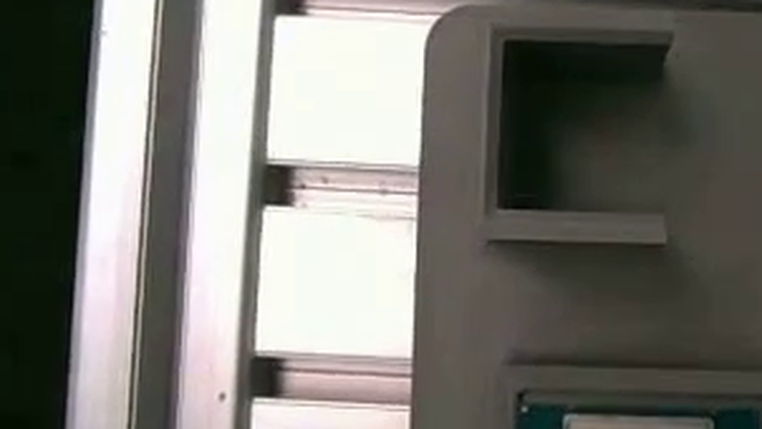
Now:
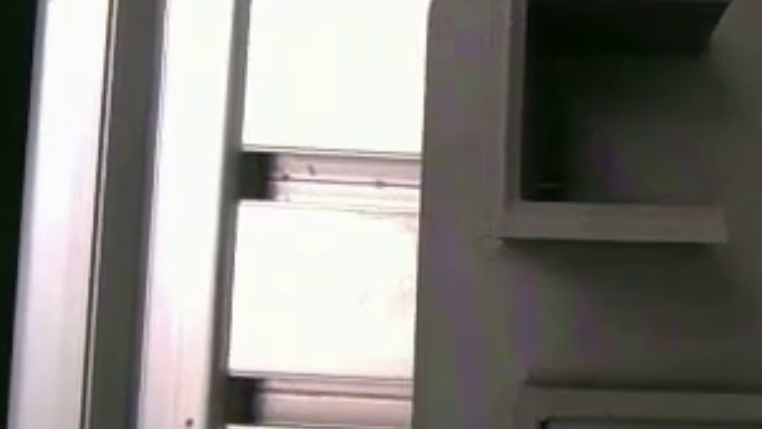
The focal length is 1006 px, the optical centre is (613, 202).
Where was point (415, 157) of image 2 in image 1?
[413, 170]
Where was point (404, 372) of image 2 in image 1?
[405, 352]
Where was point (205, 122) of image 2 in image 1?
[235, 141]
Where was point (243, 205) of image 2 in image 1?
[267, 211]
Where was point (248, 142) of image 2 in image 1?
[271, 157]
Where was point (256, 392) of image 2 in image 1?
[278, 370]
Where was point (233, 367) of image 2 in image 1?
[259, 349]
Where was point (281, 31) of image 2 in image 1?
[300, 63]
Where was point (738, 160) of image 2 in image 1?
[688, 172]
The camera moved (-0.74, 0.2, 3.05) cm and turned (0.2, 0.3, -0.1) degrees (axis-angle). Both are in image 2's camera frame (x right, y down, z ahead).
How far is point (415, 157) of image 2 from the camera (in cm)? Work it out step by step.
In image 1: (413, 170)
Lens distortion: small
With the camera's turn undone = (413, 170) rotated by (-0.2, -0.3, 0.1) degrees = (408, 173)
Shift in y = 173 - 157 = 16 px
Pixels from centre = 173 - 202 = -29 px
Depth = (focal length * move down - pixels from centre * move ahead) / shift = (1006 * 0.2 - (-29) * 3.05) / 16 = (201.2 - (-88.45)) / 16 = 289.65 / 16 = 18.1 cm
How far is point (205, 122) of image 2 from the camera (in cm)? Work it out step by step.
In image 1: (235, 141)
Lens distortion: small
With the camera's turn undone = (235, 141) rotated by (-0.2, -0.3, 0.1) degrees = (229, 144)
Shift in x = 229 - 205 = 24 px
Pixels from centre = 229 - 613 = -384 px
Depth = (focal length * move right - pixels from centre * move ahead) / shift = (1006 * (-0.74) - (-384) * 3.05) / 24 = (-744.44 - (-1171.2)) / 24 = 426.76 / 24 = 17.8 cm
